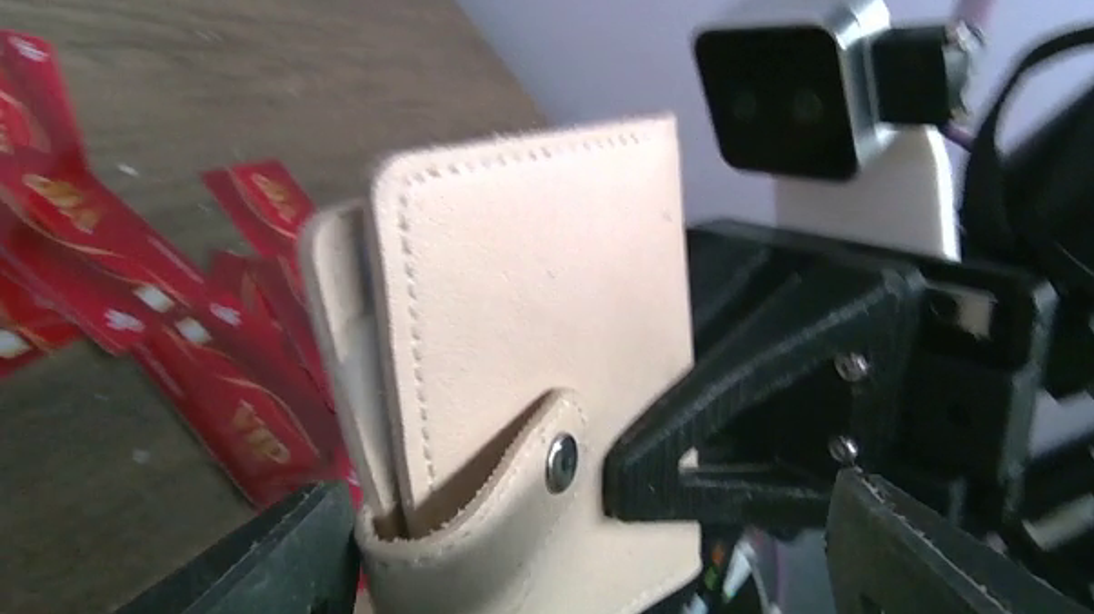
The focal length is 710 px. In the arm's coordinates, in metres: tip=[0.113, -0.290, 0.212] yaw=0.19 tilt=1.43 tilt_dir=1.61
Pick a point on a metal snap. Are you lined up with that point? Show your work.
Metal snap: at (564, 455)
Spot straight below the gripper: (481, 584)
Gap right in the image ≈ 0.006 m
Gap up in the image ≈ 0.021 m
Image right, in the arm's axes = (cos(yaw), sin(yaw)) = (cos(0.19), sin(0.19)) = (0.982, 0.189)
Image up, in the arm's axes = (-sin(yaw), cos(yaw)) = (-0.189, 0.982)
Move = gap right · image right + gap up · image up = 0.006 · (0.982, 0.189) + 0.021 · (-0.189, 0.982) = (0.002, 0.022) m
New position = tip + move = (0.113, -0.290) + (0.002, 0.022) = (0.115, -0.268) m
Distance to move = √(0.002² + 0.022²) = 0.022 m
Lined up (within 0.02 m)? 0.022 ≥ 0.02, so no
